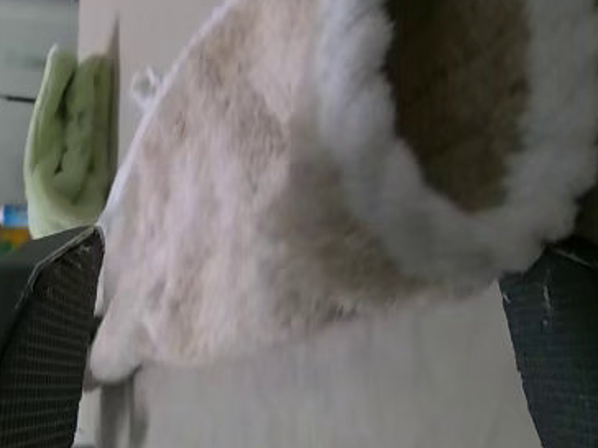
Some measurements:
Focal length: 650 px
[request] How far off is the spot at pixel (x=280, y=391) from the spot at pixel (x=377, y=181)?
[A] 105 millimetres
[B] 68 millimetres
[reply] [A]
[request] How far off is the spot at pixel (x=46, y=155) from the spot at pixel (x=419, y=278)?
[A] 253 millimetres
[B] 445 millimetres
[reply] [B]
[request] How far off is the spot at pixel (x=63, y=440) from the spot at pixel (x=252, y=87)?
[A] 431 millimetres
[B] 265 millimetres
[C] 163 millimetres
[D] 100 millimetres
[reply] [D]
